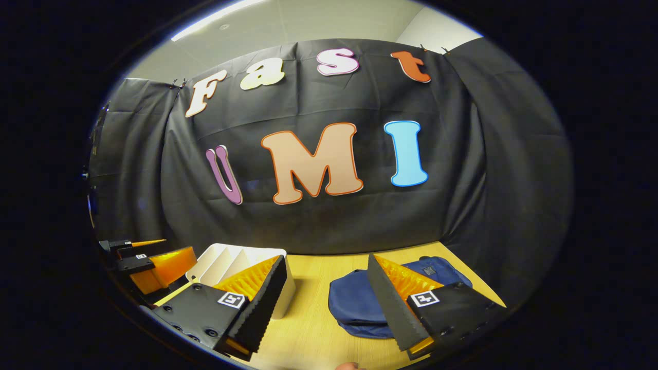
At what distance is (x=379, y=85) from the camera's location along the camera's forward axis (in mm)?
503

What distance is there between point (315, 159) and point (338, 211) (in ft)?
0.79

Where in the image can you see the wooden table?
(308, 329)

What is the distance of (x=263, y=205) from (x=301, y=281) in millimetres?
373

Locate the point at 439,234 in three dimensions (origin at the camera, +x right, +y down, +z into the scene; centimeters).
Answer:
(52.6, 23.9, 62.6)

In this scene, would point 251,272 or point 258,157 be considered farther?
point 258,157

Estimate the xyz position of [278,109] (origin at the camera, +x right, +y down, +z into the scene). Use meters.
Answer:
(-0.187, -0.338, 0.528)

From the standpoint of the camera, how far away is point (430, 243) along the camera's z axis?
63.7cm

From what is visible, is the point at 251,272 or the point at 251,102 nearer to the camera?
the point at 251,272

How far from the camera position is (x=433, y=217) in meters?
0.60

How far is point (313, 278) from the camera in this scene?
1.786ft

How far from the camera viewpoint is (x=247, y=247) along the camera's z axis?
1.581 ft

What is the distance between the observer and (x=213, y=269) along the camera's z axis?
0.39 metres

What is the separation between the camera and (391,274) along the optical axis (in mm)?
106

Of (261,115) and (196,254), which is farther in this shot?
(196,254)

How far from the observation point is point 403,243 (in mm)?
646

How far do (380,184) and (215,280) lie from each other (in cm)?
70.6

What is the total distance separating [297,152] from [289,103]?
0.730 ft
